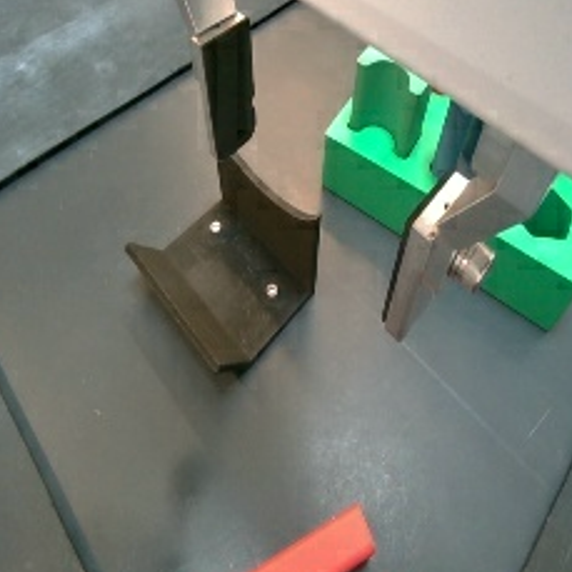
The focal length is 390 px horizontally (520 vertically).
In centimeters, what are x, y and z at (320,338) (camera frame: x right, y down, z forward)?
(2.9, 3.3, 32.5)

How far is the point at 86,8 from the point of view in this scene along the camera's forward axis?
0.43m

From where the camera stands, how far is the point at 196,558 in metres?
0.25

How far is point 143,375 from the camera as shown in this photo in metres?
0.31

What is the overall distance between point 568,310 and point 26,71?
0.55m

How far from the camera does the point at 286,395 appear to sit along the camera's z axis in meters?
0.30

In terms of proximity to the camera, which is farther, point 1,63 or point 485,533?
point 1,63

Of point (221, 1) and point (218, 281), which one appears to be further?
point (218, 281)

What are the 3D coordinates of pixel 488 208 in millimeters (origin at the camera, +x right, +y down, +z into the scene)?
(49, -14, 93)

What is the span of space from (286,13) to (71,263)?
39.2 cm

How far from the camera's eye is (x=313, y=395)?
303 millimetres

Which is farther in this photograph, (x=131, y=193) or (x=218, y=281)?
(x=131, y=193)

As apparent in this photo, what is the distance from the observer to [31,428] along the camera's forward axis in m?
0.29

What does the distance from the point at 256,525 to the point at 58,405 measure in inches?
6.61

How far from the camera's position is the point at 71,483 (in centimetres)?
27.4

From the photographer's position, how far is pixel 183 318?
0.954ft

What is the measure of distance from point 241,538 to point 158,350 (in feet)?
0.42

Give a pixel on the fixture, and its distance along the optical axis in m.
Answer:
(228, 283), 0.340 m
